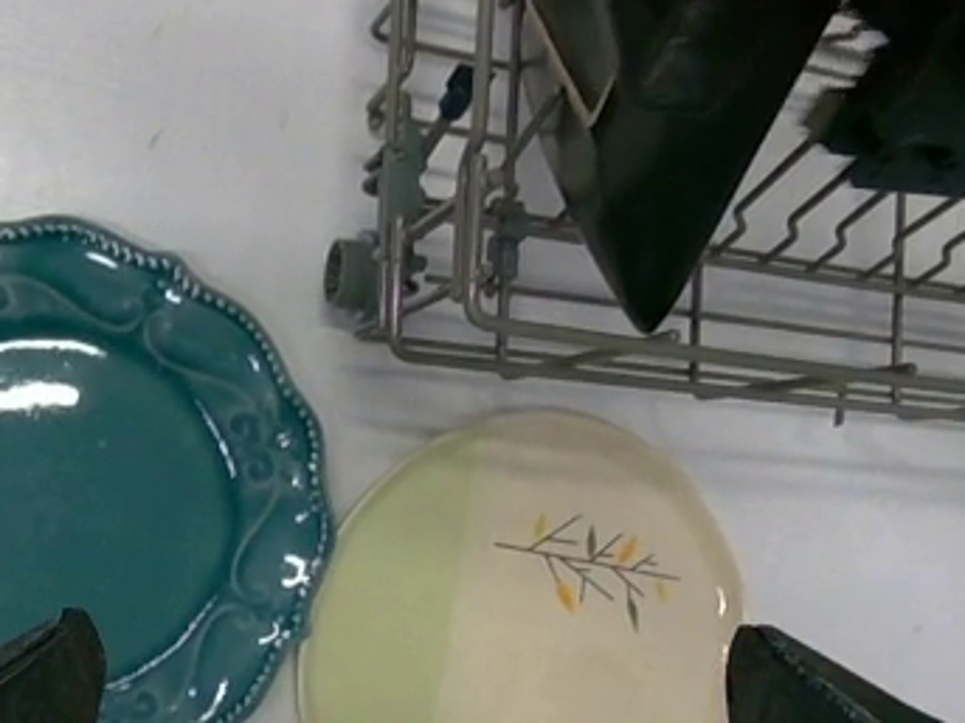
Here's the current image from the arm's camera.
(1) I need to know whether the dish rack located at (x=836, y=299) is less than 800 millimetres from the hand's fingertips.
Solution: Yep
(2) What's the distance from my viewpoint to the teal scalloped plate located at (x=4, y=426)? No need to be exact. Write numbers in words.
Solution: Three hundred ninety-three millimetres
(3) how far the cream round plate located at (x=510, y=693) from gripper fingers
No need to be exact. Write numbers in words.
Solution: Three hundred twenty-eight millimetres
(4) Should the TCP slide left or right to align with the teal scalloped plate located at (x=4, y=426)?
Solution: Left
